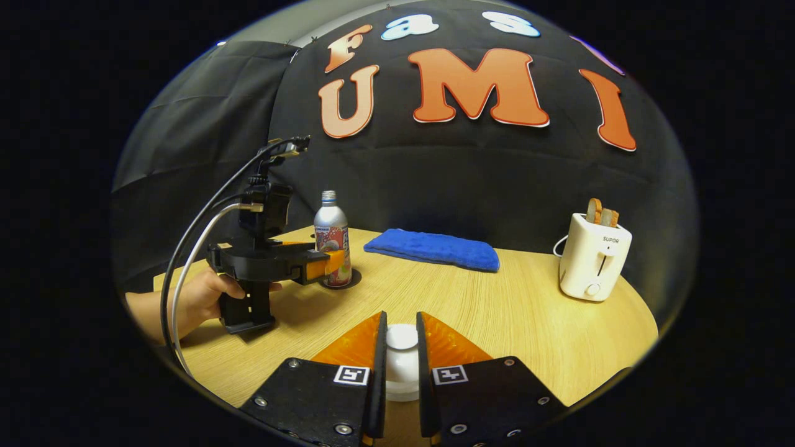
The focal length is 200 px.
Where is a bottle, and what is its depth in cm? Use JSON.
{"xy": [330, 218], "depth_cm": 30.5}
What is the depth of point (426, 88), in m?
0.415
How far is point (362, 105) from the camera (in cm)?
52.6
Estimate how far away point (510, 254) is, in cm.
48.3
